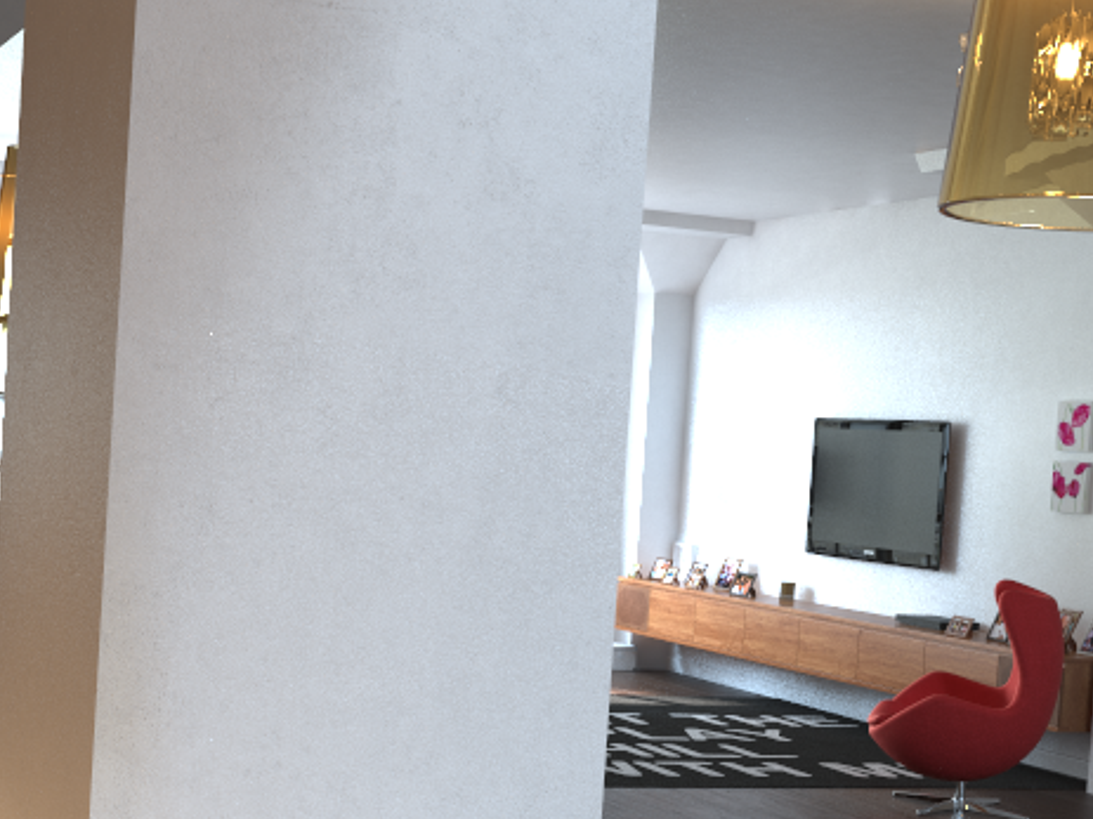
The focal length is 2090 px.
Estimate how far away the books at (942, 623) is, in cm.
1124.9
